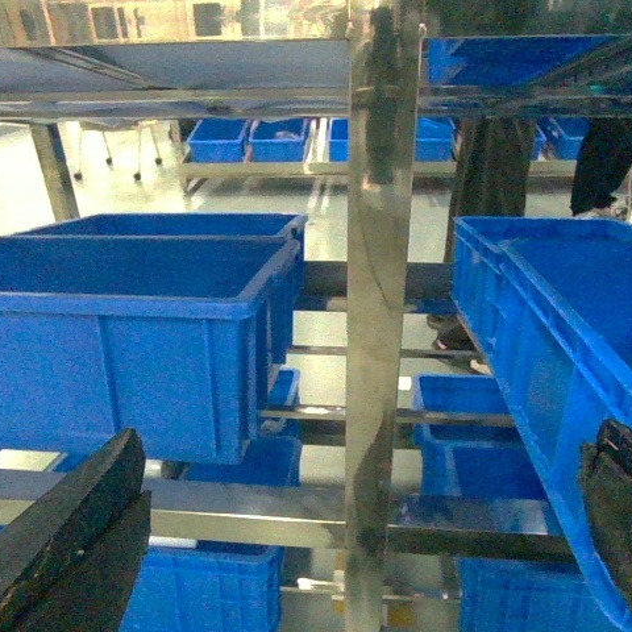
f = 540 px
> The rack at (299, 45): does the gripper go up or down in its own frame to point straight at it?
up
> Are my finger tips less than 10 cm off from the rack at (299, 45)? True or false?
false
